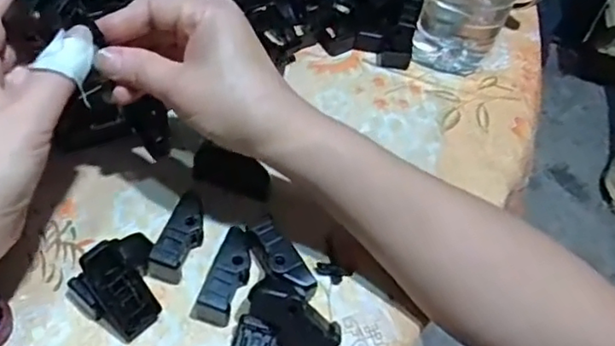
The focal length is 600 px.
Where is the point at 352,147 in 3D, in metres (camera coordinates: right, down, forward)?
(0.022, -0.015, 0.308)

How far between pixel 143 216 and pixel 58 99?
0.119m

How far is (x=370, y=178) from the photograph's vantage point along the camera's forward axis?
0.311m

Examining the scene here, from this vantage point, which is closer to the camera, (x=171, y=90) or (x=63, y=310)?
(x=171, y=90)

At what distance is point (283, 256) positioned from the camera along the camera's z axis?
33.5cm

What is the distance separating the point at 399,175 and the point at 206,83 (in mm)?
110

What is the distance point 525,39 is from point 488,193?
0.593 ft

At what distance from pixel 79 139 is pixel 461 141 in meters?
0.261

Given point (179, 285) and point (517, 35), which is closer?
point (179, 285)

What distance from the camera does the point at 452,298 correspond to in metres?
0.323

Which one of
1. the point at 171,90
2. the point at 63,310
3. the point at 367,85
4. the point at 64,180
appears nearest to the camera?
the point at 171,90

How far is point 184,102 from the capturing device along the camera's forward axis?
29.0 cm

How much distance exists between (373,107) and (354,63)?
4.7 centimetres

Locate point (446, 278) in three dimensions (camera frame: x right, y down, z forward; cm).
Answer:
(7.0, 5.1, 31.9)

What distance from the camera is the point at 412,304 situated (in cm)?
34.8

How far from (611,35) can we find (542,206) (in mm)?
539

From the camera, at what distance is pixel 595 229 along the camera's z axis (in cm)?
141.0

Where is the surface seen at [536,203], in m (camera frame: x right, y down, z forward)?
(0.552, 0.064, 1.510)

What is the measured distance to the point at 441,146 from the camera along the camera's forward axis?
425 millimetres

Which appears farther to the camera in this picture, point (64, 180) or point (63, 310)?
point (64, 180)

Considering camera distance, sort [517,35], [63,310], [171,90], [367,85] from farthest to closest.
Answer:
[517,35]
[367,85]
[63,310]
[171,90]

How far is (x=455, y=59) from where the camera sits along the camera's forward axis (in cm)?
48.3

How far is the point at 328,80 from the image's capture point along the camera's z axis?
45.1cm
